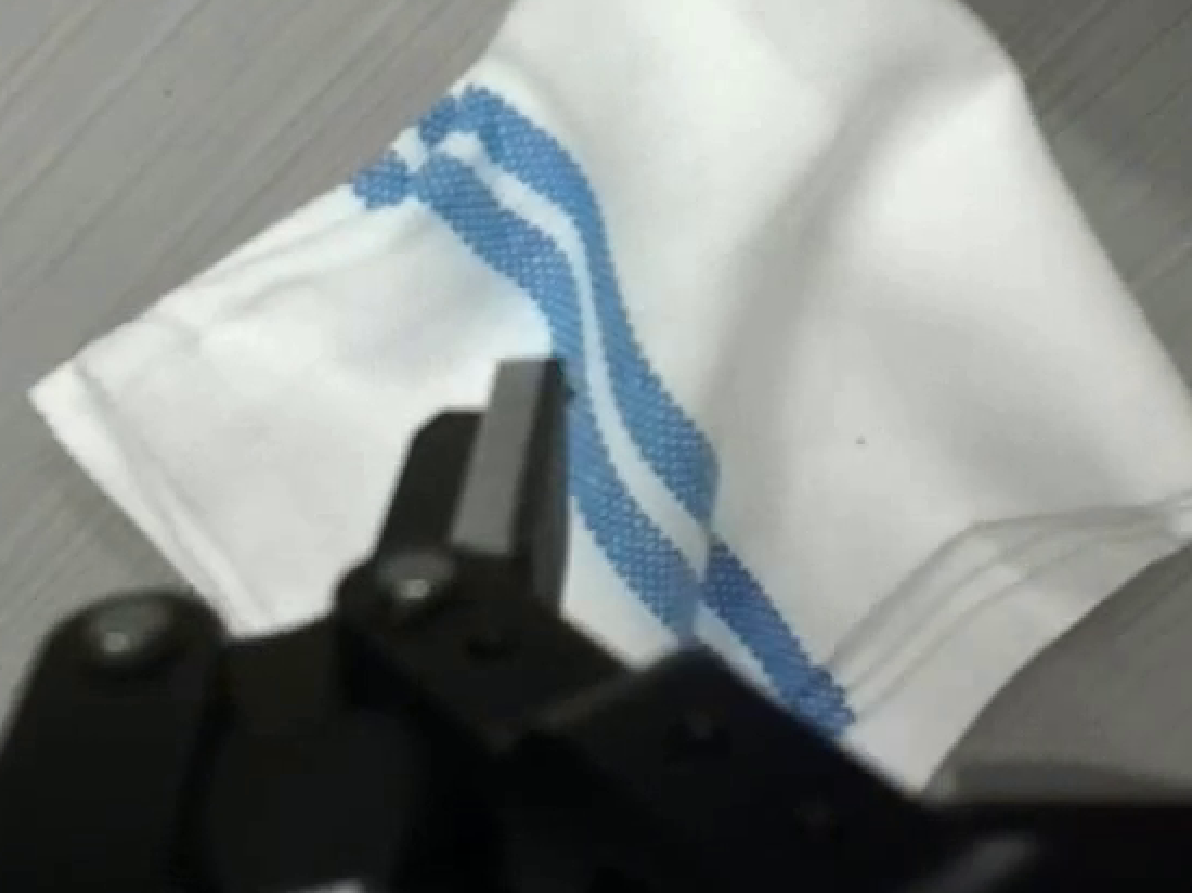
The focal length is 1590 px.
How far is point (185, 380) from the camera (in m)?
0.275
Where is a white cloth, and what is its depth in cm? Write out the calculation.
Position in the image: (729, 200)
Edges: (418, 126), (972, 715)
Apparent span = √((972 - 418)² + (715 - 126)²) = 809 px
Physical span ≈ 13.8 cm
Distance from the camera = focal length × physical span / apparent span = 1590 × 13.8 / 809 = 27.1 cm
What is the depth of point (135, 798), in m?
0.091
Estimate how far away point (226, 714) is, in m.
0.102
